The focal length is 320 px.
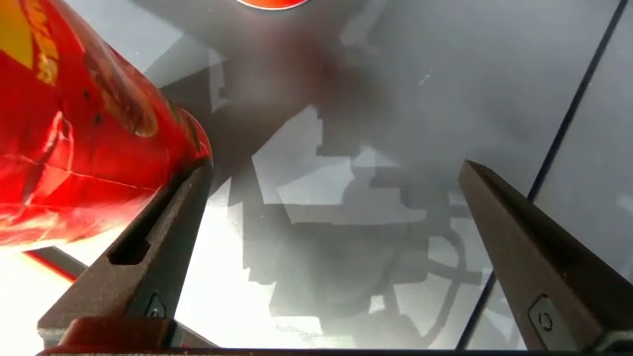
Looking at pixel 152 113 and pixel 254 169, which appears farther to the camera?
pixel 254 169

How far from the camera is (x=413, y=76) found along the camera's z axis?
0.605 feet

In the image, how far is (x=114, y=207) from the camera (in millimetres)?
93

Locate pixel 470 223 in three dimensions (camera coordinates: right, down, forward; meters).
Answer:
(0.080, 0.024, 0.170)

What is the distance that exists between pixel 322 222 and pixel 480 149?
95 mm

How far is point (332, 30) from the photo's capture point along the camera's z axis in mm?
186

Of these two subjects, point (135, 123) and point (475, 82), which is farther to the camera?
point (475, 82)

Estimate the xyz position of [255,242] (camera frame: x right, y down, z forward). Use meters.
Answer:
(-0.030, 0.032, 0.161)

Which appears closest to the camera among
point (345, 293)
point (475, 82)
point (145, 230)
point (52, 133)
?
point (52, 133)

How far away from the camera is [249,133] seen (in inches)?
6.75

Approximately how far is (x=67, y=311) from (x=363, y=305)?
0.123m

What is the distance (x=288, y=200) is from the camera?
16.6 cm

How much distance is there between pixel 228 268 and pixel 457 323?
115 mm

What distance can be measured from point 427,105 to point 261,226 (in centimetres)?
11.2

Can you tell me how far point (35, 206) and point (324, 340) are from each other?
0.129 m

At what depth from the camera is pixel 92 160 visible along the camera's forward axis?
0.073 meters

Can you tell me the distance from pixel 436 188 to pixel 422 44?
84mm

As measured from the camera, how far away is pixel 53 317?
0.208ft

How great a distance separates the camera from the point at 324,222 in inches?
6.49

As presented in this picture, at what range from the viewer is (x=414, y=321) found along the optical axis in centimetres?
15.8

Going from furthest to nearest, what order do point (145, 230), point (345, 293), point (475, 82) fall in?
point (475, 82)
point (345, 293)
point (145, 230)

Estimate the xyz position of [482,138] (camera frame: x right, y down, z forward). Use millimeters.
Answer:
(91, -21, 180)

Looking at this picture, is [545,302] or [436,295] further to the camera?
[436,295]
